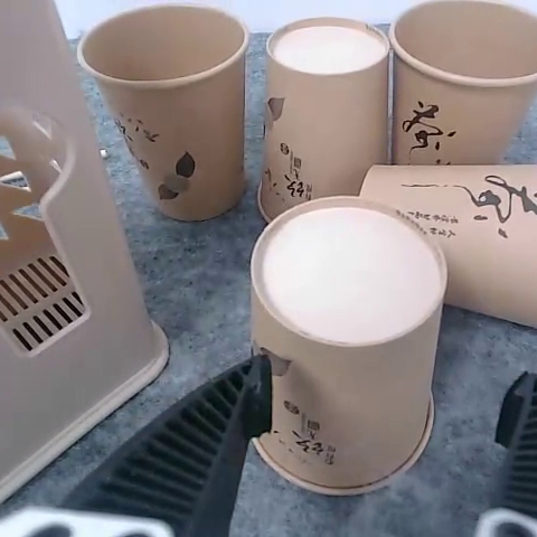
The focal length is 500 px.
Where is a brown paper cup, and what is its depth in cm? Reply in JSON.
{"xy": [167, 64], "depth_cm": 25.4}
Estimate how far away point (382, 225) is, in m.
0.15
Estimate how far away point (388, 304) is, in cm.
13.5
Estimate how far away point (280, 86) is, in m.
0.22
